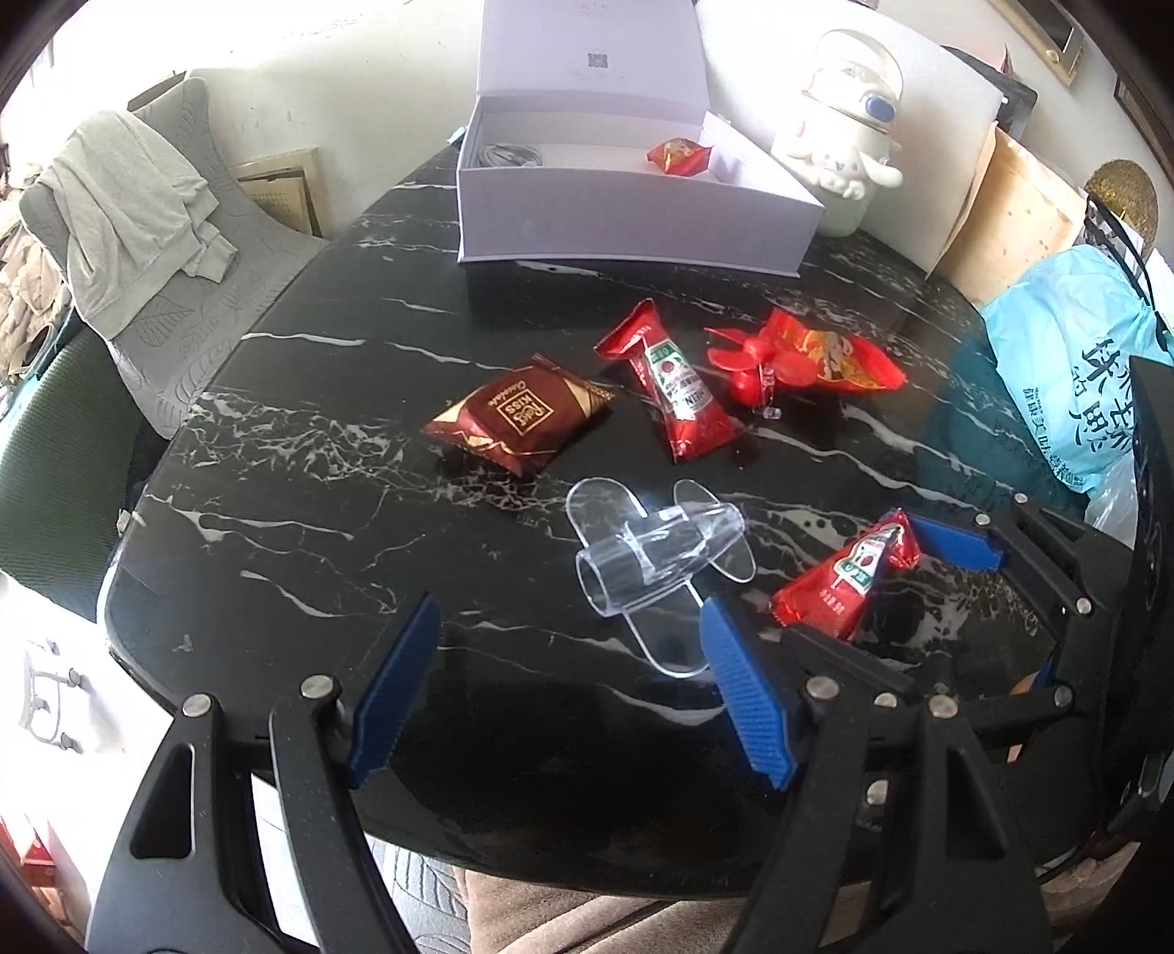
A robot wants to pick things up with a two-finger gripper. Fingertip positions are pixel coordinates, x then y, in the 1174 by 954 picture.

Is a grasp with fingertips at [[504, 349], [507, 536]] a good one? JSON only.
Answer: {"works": true}

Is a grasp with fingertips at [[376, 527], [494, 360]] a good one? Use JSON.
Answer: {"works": false, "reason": "slips"}

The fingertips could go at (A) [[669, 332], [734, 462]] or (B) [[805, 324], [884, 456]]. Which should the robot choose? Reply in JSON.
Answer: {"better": "B", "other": "off_balance"}

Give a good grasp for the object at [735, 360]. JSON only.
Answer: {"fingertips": [[743, 320], [799, 431]]}

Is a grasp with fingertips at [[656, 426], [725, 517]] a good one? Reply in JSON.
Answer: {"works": false, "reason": "finger_hits_object"}

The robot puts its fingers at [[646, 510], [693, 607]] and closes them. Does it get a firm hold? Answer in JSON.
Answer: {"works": true}

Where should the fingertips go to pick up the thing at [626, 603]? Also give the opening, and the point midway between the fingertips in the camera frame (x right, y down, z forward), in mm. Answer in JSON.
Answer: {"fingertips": [[633, 504], [696, 616]], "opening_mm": 45, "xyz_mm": [32, 30, 150]}

